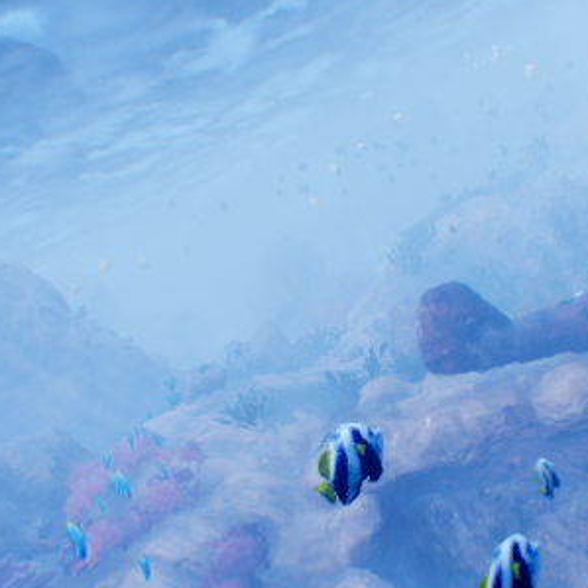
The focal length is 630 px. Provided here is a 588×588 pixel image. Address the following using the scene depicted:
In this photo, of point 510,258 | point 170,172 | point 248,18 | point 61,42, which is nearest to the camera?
point 61,42

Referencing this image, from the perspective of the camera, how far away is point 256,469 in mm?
16411

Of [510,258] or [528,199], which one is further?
[528,199]

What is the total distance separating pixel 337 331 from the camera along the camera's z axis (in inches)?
1132

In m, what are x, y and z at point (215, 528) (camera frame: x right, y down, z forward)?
(-1.77, 5.38, 13.91)

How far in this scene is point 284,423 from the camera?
728 inches

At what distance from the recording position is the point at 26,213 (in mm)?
36324

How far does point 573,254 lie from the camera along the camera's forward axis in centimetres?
2341

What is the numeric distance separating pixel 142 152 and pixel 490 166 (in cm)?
2573

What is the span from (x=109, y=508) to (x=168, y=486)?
1539 millimetres

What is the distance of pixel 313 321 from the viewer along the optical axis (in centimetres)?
3610

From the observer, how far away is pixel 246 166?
196 ft

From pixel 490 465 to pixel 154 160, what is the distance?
2965cm

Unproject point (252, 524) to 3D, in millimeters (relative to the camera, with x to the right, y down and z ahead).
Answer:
(-957, 5503, 14400)

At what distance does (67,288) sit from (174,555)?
36.8 meters

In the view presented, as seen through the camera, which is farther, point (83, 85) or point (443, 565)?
point (83, 85)

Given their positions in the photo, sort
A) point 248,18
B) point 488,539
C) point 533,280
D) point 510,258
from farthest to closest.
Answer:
point 510,258
point 248,18
point 533,280
point 488,539

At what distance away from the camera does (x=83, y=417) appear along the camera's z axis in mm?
26721

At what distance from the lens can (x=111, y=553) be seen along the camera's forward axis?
1421 cm

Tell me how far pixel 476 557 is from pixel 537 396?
4.52m

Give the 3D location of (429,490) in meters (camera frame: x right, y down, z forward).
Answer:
(3.47, 5.04, 15.14)

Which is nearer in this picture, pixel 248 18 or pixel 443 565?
pixel 443 565

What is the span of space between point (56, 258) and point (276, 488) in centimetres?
4797
